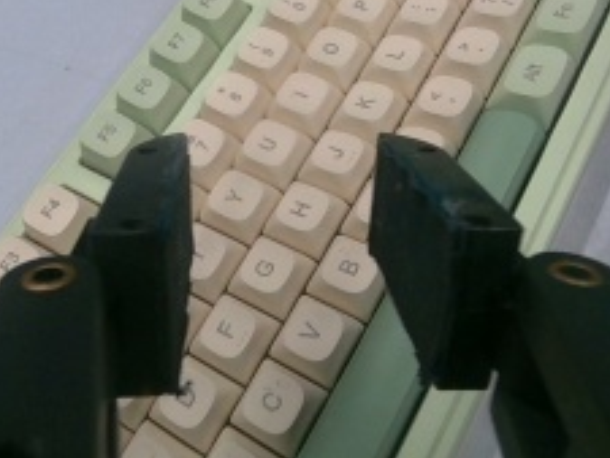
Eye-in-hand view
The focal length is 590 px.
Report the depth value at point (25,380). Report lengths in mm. 58 mm.
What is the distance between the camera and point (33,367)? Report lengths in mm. 60 mm.
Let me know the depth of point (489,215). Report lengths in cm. 8.6 cm.
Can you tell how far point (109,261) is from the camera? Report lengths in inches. 3.1 in.
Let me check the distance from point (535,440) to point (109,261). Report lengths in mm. 61 mm.
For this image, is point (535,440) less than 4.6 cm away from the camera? No.
